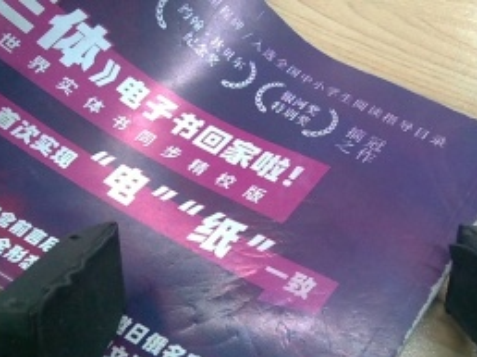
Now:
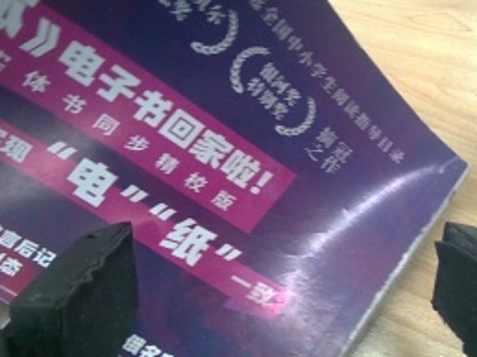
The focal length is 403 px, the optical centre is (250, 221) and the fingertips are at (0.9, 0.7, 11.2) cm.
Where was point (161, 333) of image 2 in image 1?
[186, 331]
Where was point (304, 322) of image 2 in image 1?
[351, 318]
